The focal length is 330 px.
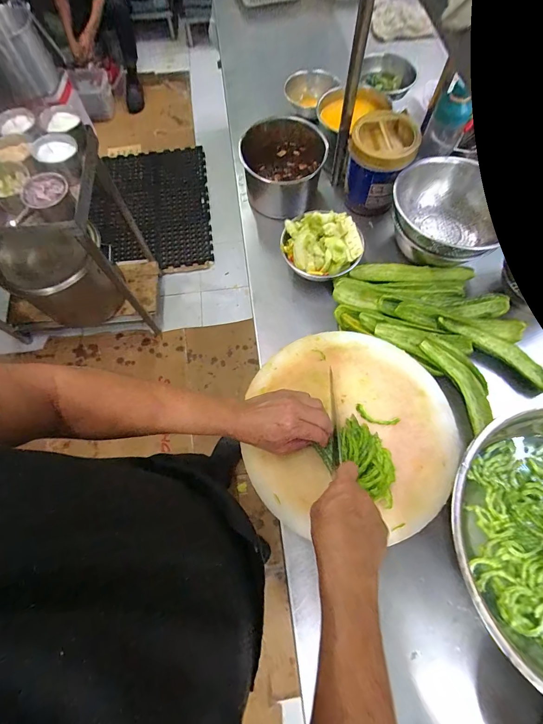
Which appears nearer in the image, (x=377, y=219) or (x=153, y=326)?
(x=377, y=219)

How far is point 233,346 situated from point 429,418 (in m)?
1.180

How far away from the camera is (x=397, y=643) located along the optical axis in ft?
1.765

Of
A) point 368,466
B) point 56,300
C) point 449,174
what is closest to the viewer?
point 368,466

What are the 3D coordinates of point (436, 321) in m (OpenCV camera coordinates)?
(0.321, -0.079, 0.643)

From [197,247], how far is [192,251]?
0.131 feet

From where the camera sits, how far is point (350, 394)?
1.924 feet

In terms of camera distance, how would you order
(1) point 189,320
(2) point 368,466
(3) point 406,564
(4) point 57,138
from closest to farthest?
(2) point 368,466, (3) point 406,564, (4) point 57,138, (1) point 189,320

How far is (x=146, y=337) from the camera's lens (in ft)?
5.594

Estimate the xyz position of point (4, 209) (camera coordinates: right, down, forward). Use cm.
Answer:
(-82.0, -46.8, 101.1)

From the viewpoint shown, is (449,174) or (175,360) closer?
(449,174)

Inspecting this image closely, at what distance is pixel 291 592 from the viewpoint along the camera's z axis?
54.3 cm

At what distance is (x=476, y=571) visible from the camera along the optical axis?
51.7 centimetres

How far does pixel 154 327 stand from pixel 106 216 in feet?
2.289

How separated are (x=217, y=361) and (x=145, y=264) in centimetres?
61.6

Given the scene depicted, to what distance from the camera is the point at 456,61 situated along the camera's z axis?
0.597 metres

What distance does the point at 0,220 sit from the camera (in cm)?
99.4

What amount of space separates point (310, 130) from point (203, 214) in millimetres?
1396

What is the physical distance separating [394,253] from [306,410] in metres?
0.536

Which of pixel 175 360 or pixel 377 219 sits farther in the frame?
pixel 175 360

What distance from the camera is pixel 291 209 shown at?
2.608ft

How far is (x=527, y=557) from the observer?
51.6 cm

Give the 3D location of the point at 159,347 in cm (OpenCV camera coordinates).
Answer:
(-57.1, -7.5, 168.7)
